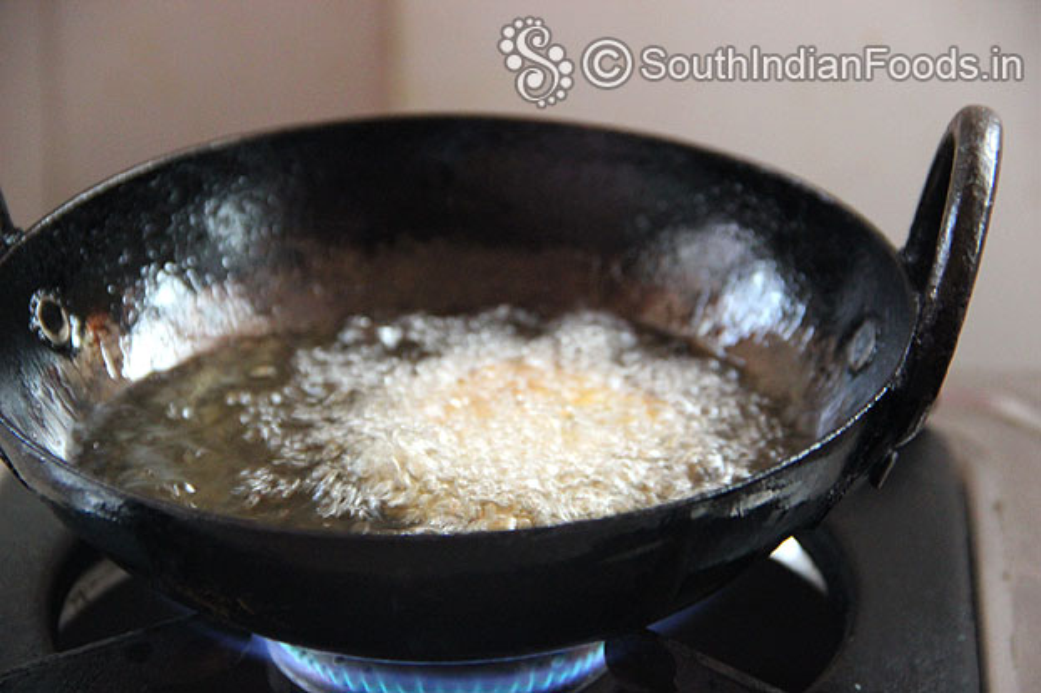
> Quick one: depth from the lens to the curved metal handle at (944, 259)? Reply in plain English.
That's 445 millimeters.
